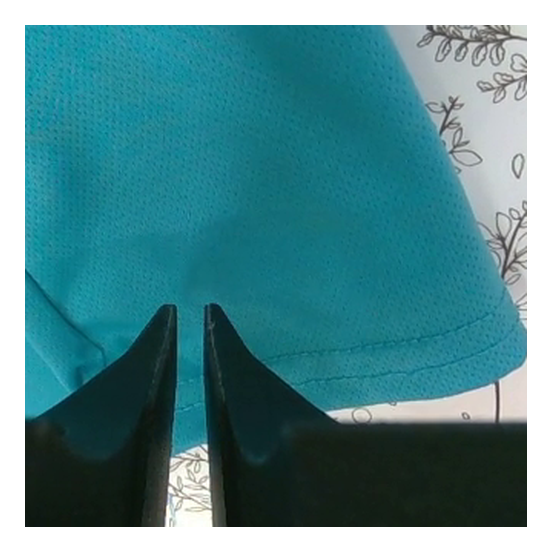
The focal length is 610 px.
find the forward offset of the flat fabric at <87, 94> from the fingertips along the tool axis The flat fabric at <87, 94> is 3.2 cm ahead.
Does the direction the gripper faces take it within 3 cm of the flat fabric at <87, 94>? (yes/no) no
